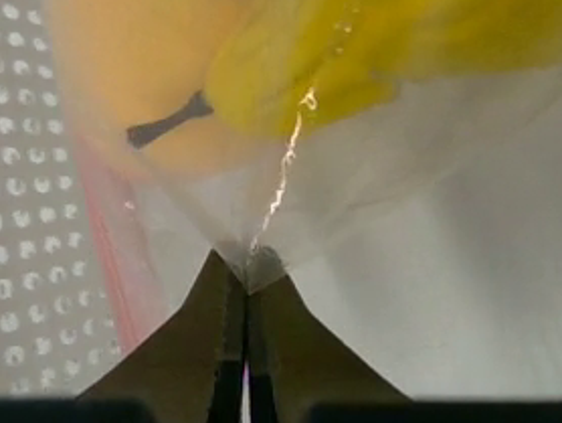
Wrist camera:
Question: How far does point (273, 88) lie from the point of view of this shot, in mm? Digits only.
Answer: 145

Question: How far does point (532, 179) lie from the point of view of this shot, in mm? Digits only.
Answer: 214

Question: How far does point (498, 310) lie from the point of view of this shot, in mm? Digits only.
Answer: 225

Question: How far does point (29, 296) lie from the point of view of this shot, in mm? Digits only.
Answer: 276

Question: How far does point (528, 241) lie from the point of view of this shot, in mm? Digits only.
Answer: 217

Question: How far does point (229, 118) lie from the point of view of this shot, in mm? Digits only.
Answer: 153

